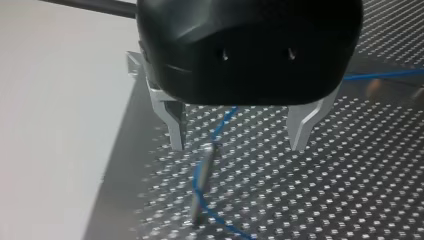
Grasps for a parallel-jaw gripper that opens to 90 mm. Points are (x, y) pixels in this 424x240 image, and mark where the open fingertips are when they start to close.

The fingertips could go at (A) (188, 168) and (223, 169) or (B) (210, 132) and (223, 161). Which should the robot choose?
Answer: A

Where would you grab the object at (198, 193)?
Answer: [[185, 163], [225, 171]]

